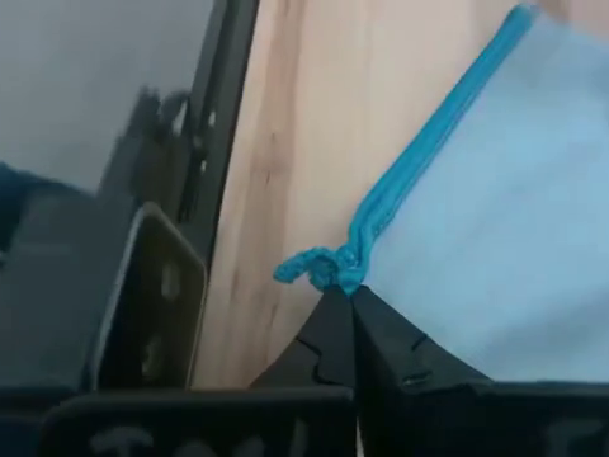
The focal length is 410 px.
(1) Say the depth of the towel @ column 533, row 189. [meters] Return JSON.
Solution: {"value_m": 0.145}
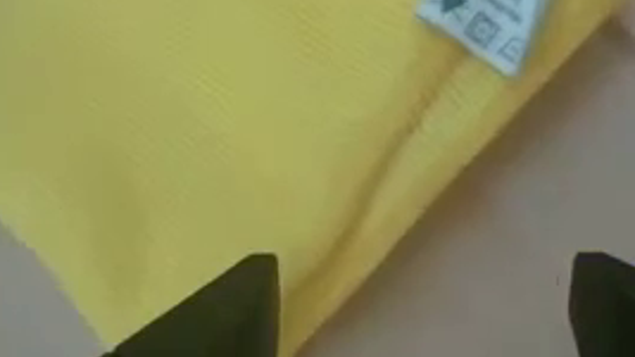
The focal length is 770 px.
(2) Say the depth of the spot at pixel column 526, row 13. [meters] Return JSON.
Solution: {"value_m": 0.138}
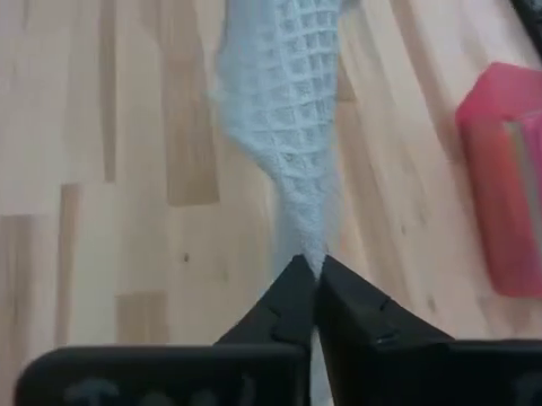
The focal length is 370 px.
(3) Say the depth of the cloth @ column 285, row 113. [meters] Return JSON.
Solution: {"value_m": 0.111}
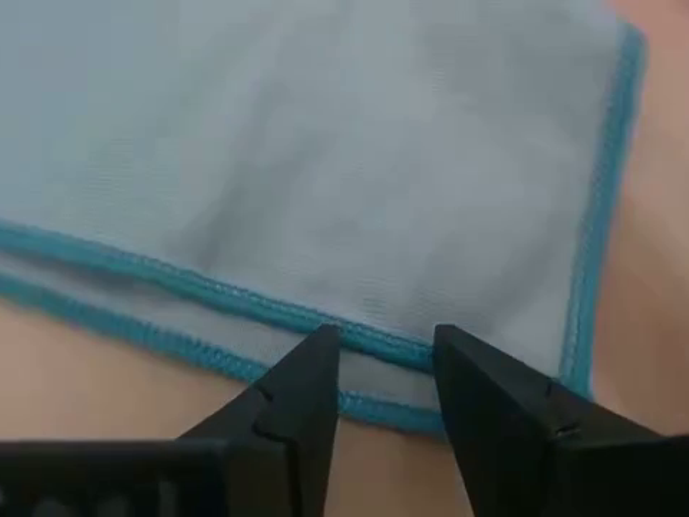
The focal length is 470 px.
(4) Say the depth of the teal hem @ column 241, row 305. [meters] Return JSON.
Solution: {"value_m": 0.113}
